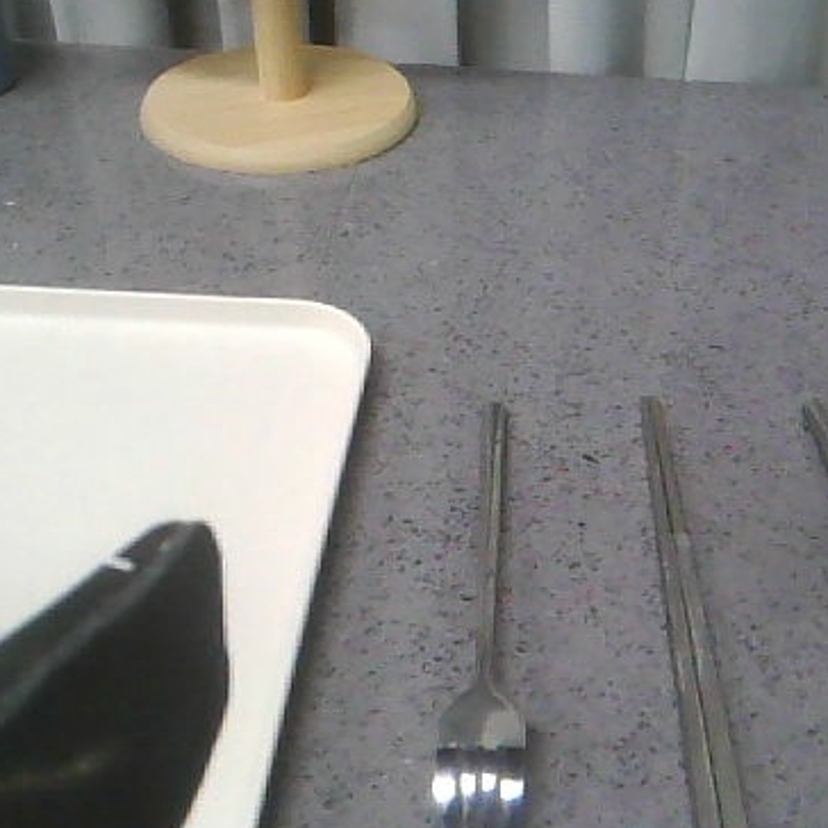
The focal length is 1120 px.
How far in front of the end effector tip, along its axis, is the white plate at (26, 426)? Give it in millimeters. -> Something like 265 millimeters.
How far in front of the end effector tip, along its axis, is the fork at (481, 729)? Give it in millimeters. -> Something like 148 millimeters.
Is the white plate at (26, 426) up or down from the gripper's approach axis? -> It's down.
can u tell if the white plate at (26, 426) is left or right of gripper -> left
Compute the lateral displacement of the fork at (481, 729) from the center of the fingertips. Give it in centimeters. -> Just about 2.6 centimeters to the left.
